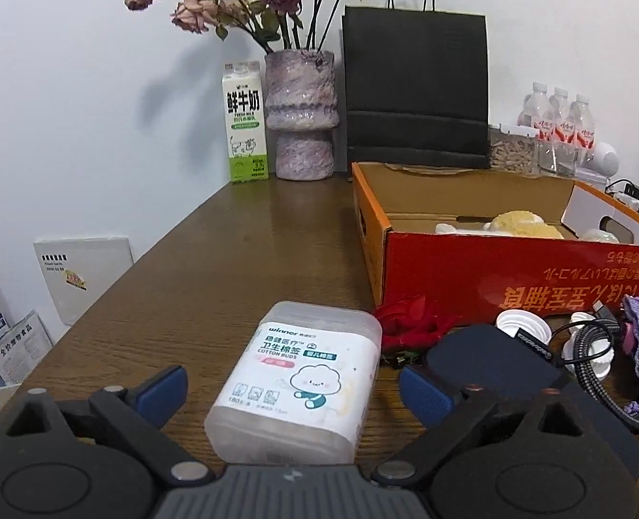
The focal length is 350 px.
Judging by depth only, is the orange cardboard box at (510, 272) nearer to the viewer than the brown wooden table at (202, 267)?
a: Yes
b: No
a
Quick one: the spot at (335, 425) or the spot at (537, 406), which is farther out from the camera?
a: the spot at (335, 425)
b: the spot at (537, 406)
a
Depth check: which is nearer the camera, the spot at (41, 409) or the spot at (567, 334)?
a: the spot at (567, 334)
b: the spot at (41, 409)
b
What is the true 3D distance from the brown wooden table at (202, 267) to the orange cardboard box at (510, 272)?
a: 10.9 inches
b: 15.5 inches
a
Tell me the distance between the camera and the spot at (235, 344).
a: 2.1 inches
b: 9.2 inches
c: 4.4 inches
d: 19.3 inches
b
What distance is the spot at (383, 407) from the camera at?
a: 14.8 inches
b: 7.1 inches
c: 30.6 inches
b
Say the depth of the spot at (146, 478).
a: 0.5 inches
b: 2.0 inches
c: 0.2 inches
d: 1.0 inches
b
